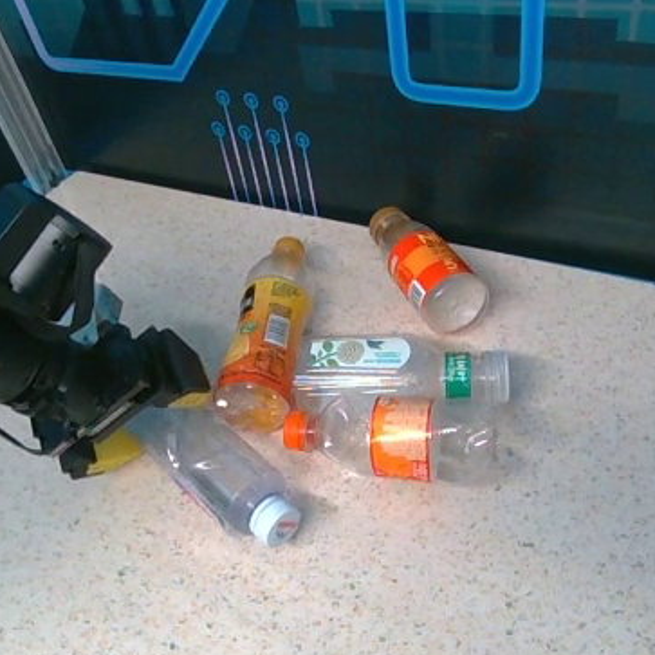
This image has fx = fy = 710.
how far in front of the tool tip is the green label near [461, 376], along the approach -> 0.378 m
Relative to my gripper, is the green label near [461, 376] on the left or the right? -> Right
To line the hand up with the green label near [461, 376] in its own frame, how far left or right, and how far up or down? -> Right 0.103 m; down 0.189 m
